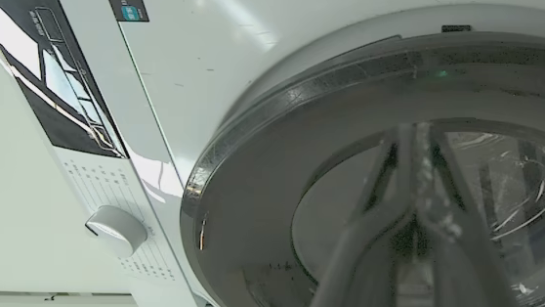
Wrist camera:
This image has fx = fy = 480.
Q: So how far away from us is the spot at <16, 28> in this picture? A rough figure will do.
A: Roughly 42 cm from the viewpoint.
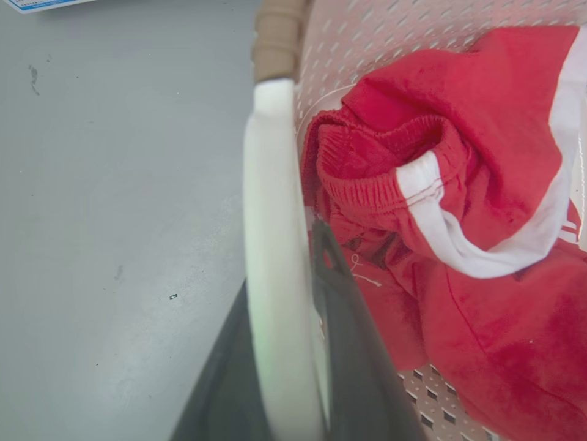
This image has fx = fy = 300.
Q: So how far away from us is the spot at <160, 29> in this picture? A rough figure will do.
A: Roughly 39 cm from the viewpoint.
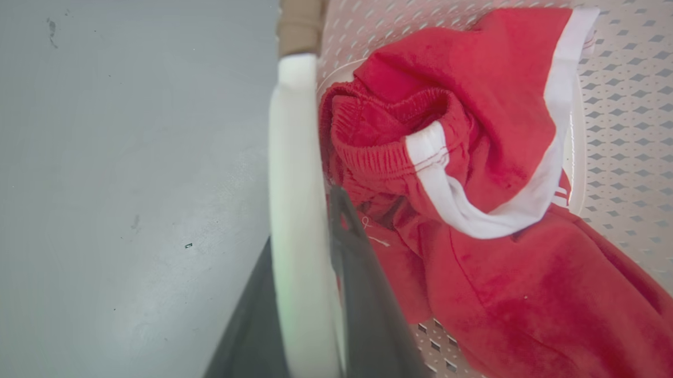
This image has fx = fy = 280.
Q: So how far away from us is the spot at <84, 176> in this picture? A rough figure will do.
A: Roughly 35 cm from the viewpoint.
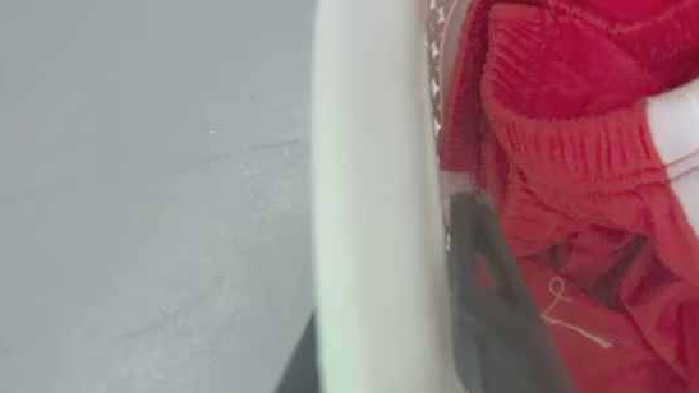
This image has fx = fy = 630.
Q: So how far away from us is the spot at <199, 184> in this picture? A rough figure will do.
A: Roughly 24 cm from the viewpoint.
